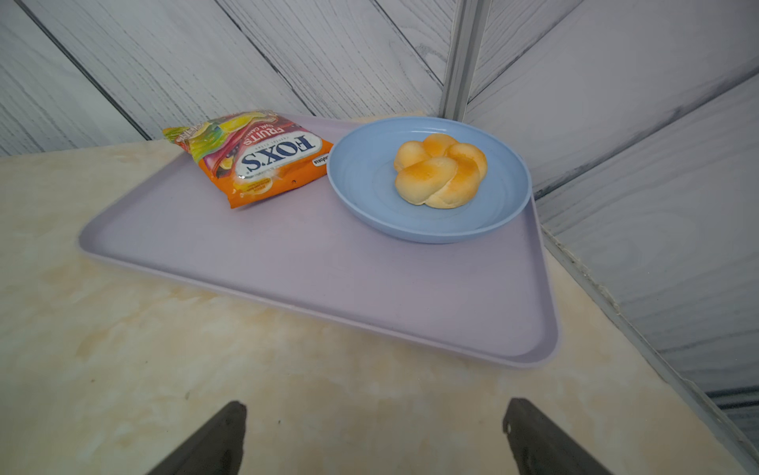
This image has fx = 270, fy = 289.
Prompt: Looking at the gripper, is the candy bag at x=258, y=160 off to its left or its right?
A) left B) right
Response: A

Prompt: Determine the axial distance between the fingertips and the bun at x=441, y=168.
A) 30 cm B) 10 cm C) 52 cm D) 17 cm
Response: D

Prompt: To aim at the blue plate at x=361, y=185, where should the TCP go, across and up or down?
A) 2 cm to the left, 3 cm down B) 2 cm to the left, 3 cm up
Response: B

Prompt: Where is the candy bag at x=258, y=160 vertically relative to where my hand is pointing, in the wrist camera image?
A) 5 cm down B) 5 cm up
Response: B

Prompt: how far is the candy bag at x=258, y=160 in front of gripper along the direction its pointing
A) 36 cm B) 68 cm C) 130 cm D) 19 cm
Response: D

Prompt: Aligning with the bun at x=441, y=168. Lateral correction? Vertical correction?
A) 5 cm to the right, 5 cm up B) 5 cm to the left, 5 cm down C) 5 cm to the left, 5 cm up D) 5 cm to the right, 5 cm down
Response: A

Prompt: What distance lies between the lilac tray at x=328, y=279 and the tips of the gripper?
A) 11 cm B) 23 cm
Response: A

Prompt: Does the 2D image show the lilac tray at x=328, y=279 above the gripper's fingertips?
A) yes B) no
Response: A

